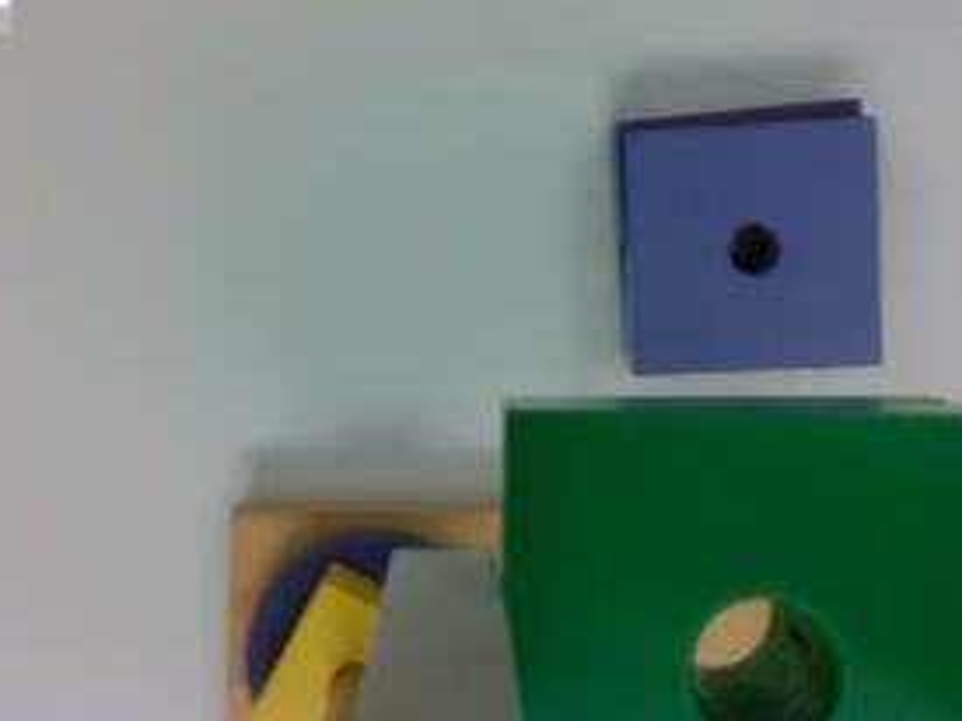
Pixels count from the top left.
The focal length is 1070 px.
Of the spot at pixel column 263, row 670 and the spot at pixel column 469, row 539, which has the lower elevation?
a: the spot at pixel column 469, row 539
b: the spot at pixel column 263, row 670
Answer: a
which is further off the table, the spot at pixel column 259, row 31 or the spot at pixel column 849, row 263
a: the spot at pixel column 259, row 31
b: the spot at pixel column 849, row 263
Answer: b
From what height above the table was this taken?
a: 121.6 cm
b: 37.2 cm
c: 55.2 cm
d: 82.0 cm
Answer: b
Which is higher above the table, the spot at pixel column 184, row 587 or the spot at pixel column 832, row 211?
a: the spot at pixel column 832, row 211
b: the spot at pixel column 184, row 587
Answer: a
